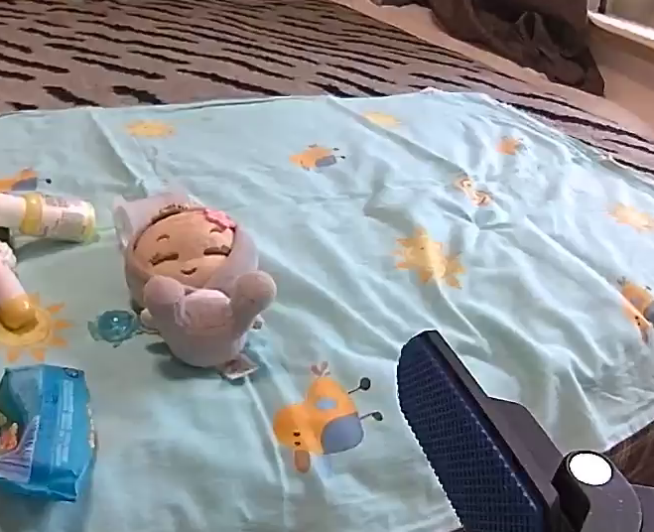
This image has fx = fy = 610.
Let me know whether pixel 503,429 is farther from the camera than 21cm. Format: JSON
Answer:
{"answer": false}
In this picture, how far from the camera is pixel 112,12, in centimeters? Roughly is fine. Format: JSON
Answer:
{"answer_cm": 119}
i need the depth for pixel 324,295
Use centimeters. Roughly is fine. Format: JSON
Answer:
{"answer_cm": 38}
